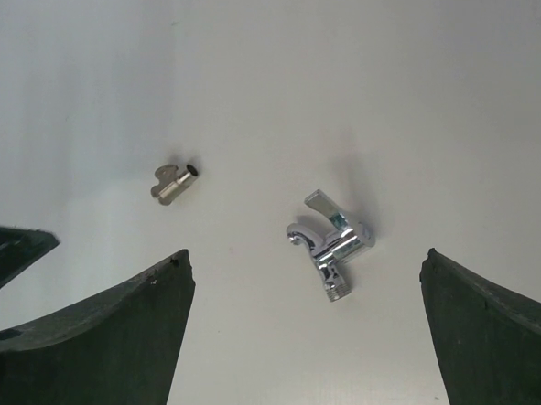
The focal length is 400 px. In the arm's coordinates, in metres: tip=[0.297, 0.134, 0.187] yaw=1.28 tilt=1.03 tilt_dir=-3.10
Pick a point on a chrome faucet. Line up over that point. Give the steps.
Chrome faucet: pixel (347, 242)
Going straight down, the gripper lands at: (419, 245)
Error right in the image ≈ -0.050 m
Error up in the image ≈ 0.003 m
Image right, in the arm's axes = (cos(yaw), sin(yaw)) = (cos(1.28), sin(1.28)) = (0.287, 0.958)
Image up, in the arm's axes = (-sin(yaw), cos(yaw)) = (-0.958, 0.287)
Move = error right × image right + error up × image up = -0.050 × (0.287, 0.958) + 0.003 × (-0.958, 0.287) = (-0.017, -0.047) m
Target = tip + move = (0.297, 0.134) + (-0.017, -0.047) = (0.280, 0.087) m
Distance to move = √((-0.017)² + (-0.047)²) = 0.050 m
Lined up before the move (within 0.02 m)? 0.050 ≥ 0.02, so no
